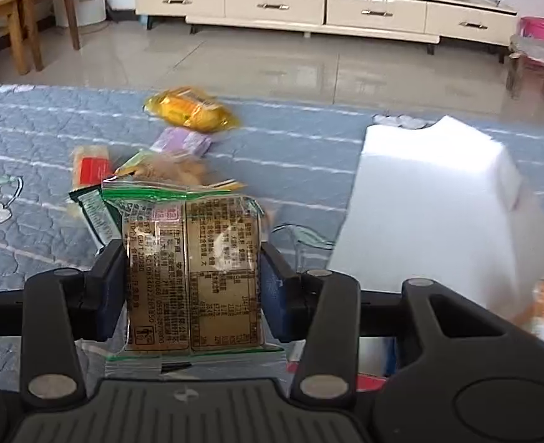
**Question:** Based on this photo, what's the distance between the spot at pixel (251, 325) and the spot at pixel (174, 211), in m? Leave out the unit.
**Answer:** 0.037

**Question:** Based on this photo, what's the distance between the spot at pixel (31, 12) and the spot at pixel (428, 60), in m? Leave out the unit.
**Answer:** 2.047

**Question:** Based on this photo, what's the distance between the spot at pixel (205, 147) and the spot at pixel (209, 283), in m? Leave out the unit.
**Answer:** 0.382

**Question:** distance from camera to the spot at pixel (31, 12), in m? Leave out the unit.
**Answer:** 1.822

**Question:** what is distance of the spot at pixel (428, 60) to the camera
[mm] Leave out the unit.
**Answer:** 2267

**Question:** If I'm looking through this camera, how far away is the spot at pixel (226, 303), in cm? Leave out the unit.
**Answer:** 12.2

